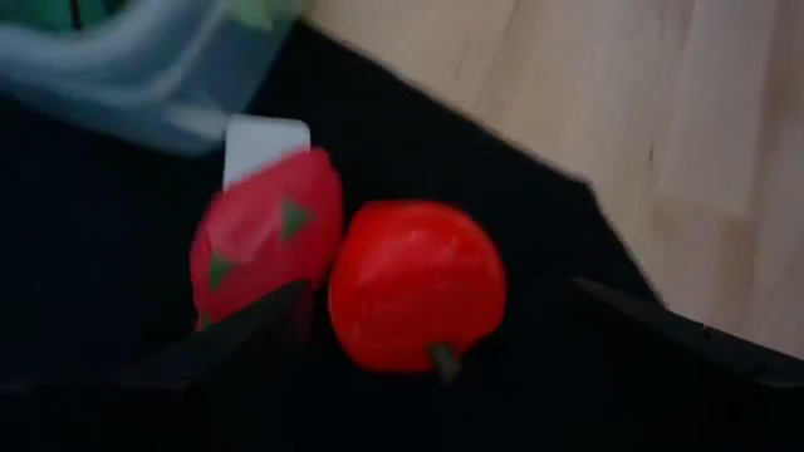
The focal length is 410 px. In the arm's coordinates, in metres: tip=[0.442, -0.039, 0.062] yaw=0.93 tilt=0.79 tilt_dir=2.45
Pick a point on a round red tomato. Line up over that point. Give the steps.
Round red tomato: at (417, 285)
Spot straight below the gripper: (439, 308)
Error right in the picture ≈ -0.006 m
Error up in the picture ≈ 0.006 m
Picture right, in the arm's axes = (cos(yaw), sin(yaw)) = (cos(0.93), sin(0.93)) = (0.598, 0.802)
Picture up, in the arm's axes = (-sin(yaw), cos(yaw)) = (-0.802, 0.598)
Move = error right · picture right + error up · picture up = -0.006 · (0.598, 0.802) + 0.006 · (-0.802, 0.598) = (-0.008, -0.001) m
Goal = tip + move = (0.442, -0.039) + (-0.008, -0.001) = (0.434, -0.040) m
Length of the move = √((-0.008)² + (-0.001)²) = 0.008 m
Already lined up (within 0.02 m)? 0.008 < 0.02, so yes
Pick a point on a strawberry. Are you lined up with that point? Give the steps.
Strawberry: at (264, 236)
Spot straight below the gripper: (439, 308)
Error right in the picture ≈ -0.053 m
Error up in the picture ≈ 0.023 m
Picture right, in the arm's axes = (cos(yaw), sin(yaw)) = (cos(0.93), sin(0.93)) = (0.598, 0.802)
Picture up, in the arm's axes = (-sin(yaw), cos(yaw)) = (-0.802, 0.598)
Move = error right · picture right + error up · picture up = -0.053 · (0.598, 0.802) + 0.023 · (-0.802, 0.598) = (-0.050, -0.029) m
Goal = tip + move = (0.442, -0.039) + (-0.050, -0.029) = (0.392, -0.068) m
Length of the move = √((-0.050)² + (-0.029)²) = 0.058 m
Lined up (within 0.02 m)? 0.058 ≥ 0.02, so no
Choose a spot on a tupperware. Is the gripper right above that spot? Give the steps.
Tupperware: at (138, 75)
Spot straight below the gripper: (439, 308)
Error right in the picture ≈ -0.091 m
Error up in the picture ≈ 0.065 m
Picture right, in the arm's axes = (cos(yaw), sin(yaw)) = (cos(0.93), sin(0.93)) = (0.598, 0.802)
Picture up, in the arm's axes = (-sin(yaw), cos(yaw)) = (-0.802, 0.598)
Move = error right · picture right + error up · picture up = -0.091 · (0.598, 0.802) + 0.065 · (-0.802, 0.598) = (-0.107, -0.034) m
Goal = tip + move = (0.442, -0.039) + (-0.107, -0.034) = (0.335, -0.073) m
Length of the move = √((-0.107)² + (-0.034)²) = 0.112 m
Lined up (within 0.02 m)? 0.112 ≥ 0.02, so no
